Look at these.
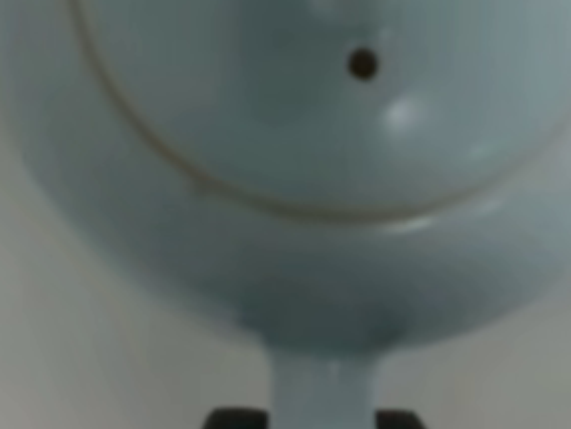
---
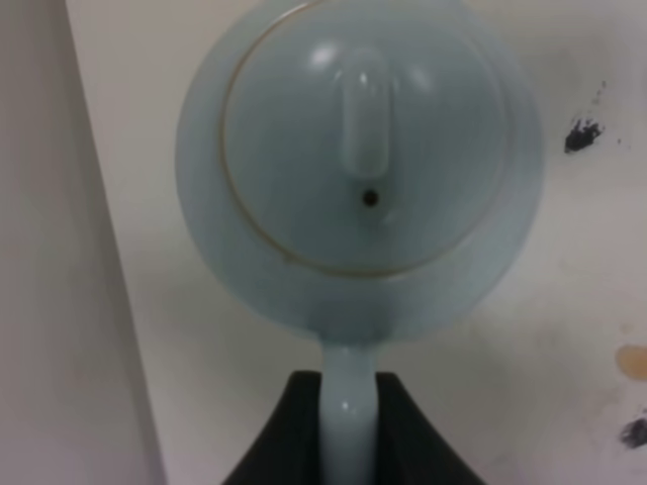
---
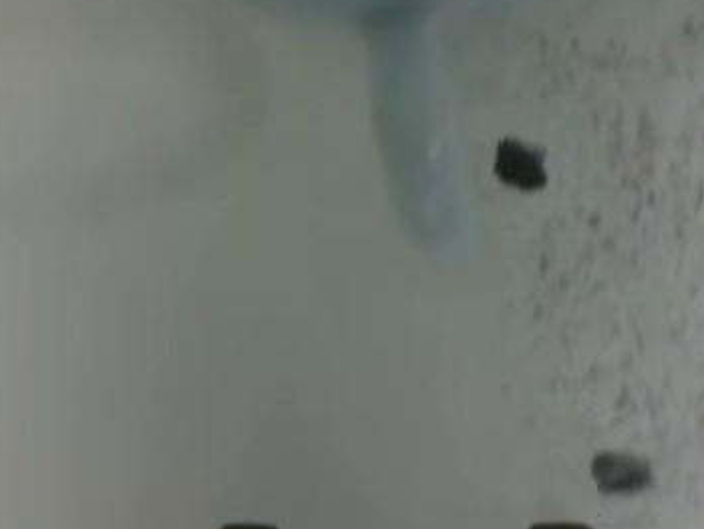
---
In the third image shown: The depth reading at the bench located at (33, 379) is 242mm.
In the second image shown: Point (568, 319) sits 182mm from the camera.
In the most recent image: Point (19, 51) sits 228mm from the camera.
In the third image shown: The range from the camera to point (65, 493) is 246mm.
